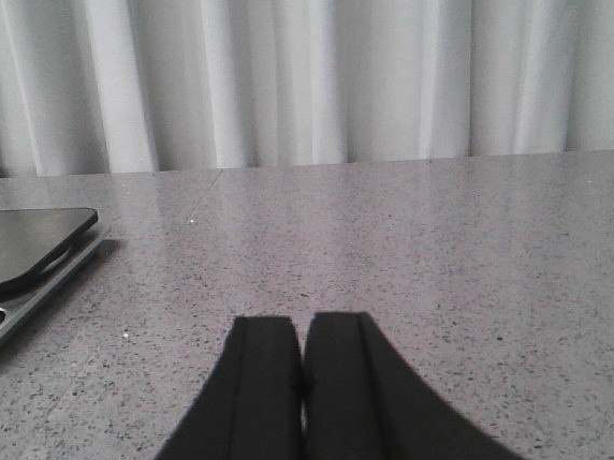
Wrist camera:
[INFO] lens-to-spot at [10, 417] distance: 27 cm
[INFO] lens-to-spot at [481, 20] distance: 64 cm
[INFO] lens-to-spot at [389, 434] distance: 7 cm
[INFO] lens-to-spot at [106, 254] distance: 45 cm
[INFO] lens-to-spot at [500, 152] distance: 70 cm
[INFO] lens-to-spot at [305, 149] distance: 71 cm
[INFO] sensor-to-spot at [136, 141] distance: 70 cm
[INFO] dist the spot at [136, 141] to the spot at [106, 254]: 30 cm
